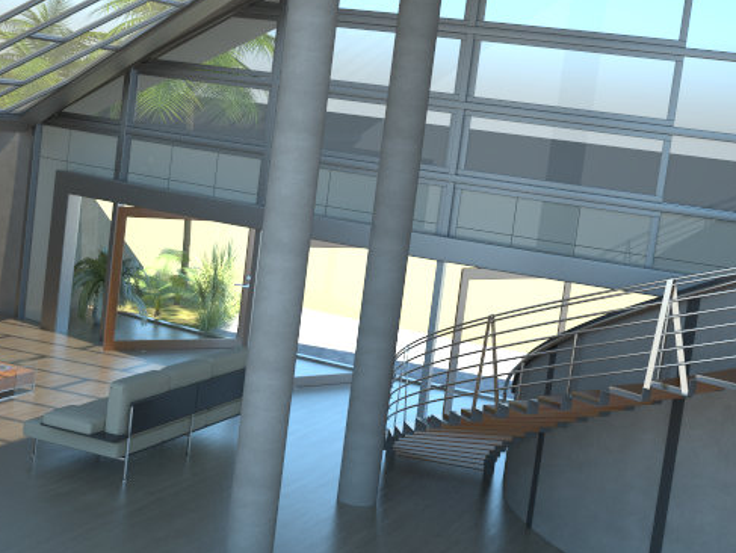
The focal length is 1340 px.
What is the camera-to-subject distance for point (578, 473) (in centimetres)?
1190

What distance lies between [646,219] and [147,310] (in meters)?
6.98

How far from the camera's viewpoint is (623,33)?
15.4 metres

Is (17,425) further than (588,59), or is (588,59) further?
(588,59)

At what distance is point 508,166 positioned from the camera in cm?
1597

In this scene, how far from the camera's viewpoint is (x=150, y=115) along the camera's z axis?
715 inches

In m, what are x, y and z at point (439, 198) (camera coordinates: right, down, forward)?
(0.86, -0.95, 16.31)

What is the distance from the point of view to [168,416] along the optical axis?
42.9 feet

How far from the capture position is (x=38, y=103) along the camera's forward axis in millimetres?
18283

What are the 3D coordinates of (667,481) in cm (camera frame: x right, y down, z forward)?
(244, 167, 1102)

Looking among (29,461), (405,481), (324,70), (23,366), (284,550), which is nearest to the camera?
(324,70)

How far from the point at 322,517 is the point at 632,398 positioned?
11.8 feet

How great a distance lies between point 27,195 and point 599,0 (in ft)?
29.0

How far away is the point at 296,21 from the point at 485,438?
467 cm

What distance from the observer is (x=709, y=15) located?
15106 millimetres

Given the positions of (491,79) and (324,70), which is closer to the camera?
(324,70)

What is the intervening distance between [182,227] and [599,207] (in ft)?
19.7

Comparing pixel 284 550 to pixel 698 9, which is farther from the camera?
pixel 698 9

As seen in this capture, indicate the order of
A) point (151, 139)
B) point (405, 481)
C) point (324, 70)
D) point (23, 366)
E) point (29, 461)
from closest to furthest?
point (324, 70) < point (29, 461) < point (405, 481) < point (23, 366) < point (151, 139)

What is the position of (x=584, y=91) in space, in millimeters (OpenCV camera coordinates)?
(2509, -2152, 15599)

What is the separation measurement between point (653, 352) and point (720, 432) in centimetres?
149

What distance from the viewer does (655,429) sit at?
11.1m

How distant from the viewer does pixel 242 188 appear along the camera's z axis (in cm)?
1745
